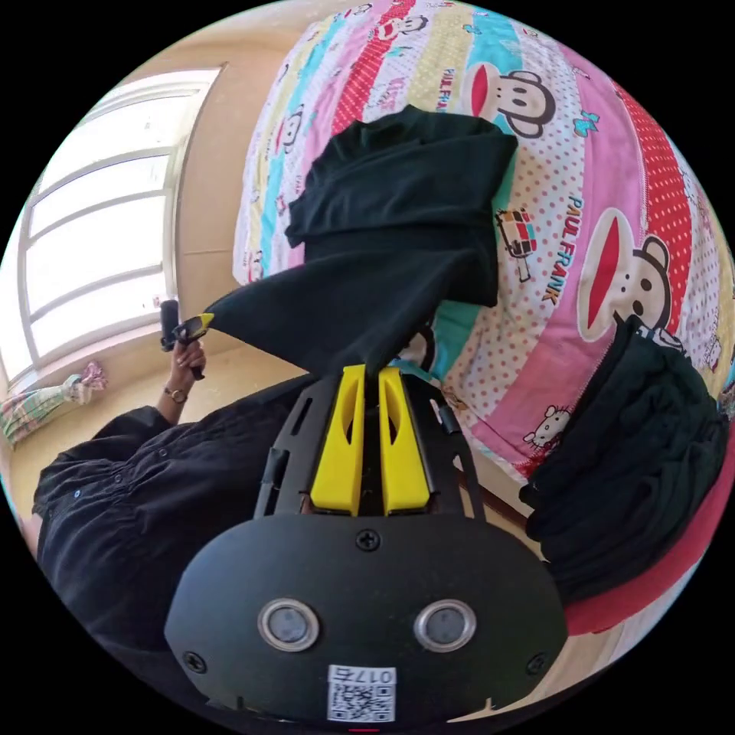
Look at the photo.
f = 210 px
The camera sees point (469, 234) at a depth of 22.6 centimetres.
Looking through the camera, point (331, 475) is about 6.6 centimetres away.
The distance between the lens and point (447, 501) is 5.7 centimetres.
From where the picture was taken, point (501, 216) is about 20.4 centimetres away.
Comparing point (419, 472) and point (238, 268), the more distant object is point (238, 268).
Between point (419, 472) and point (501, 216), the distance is 32.3 centimetres.
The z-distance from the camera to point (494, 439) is 29.5 centimetres.
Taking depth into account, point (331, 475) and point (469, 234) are 30.6 centimetres apart.
